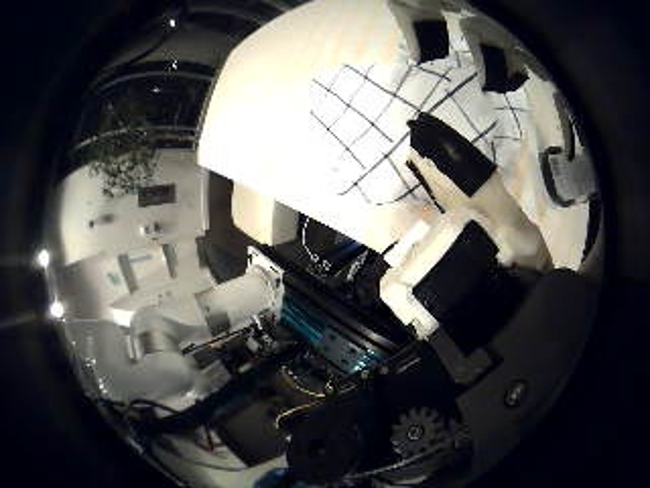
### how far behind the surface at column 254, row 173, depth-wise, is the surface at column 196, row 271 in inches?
98.5

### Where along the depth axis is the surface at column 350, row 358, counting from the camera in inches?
10.6

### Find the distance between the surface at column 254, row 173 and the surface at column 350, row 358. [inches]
21.2

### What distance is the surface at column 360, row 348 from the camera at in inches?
9.8

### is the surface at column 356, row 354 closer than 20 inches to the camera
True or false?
True.

